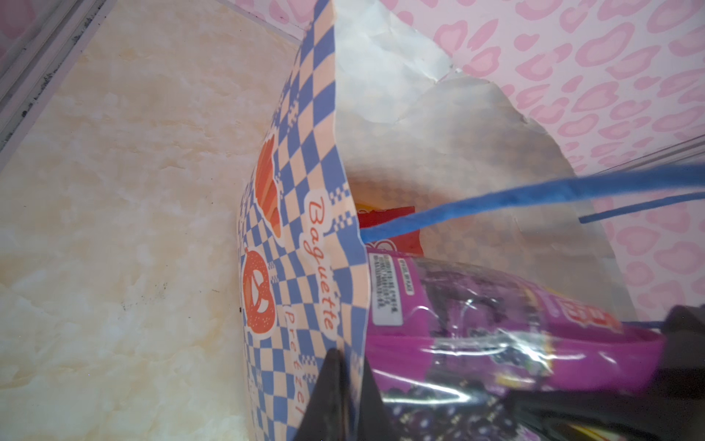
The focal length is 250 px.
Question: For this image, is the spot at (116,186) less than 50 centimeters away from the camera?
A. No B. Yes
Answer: B. Yes

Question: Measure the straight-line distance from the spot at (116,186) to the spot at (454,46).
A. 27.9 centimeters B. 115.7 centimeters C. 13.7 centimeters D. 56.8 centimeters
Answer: D. 56.8 centimeters

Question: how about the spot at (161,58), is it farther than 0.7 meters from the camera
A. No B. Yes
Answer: A. No

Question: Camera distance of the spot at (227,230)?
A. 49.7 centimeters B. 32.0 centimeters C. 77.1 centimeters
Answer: B. 32.0 centimeters

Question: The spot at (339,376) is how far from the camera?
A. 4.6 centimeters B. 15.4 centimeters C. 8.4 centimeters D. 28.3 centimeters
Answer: C. 8.4 centimeters

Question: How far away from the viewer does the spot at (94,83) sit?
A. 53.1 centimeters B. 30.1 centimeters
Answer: B. 30.1 centimeters

